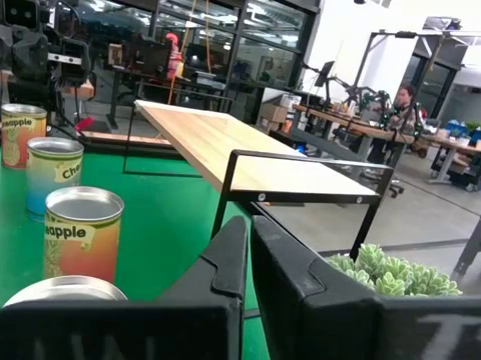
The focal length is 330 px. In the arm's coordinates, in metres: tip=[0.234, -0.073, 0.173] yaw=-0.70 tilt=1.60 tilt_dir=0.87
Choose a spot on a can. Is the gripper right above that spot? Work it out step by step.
Can: pixel (82, 232)
Where the gripper would land: below the picture
Error right in the picture ≈ -0.109 m
Error up in the picture ≈ 0.156 m
Picture right, in the arm's axes = (cos(yaw), sin(yaw)) = (cos(-0.70), sin(-0.70)) = (0.765, -0.644)
Picture up, in the arm's axes = (-sin(yaw), cos(yaw)) = (0.644, 0.765)
Move = error right · picture right + error up · picture up = -0.109 · (0.765, -0.644) + 0.156 · (0.644, 0.765) = (0.017, 0.190) m
New position = tip + move = (0.234, -0.073) + (0.017, 0.190) = (0.251, 0.117) m
Length of the move = √(0.017² + 0.190²) = 0.191 m
Lined up (within 0.02 m)? 0.191 ≥ 0.02, so no
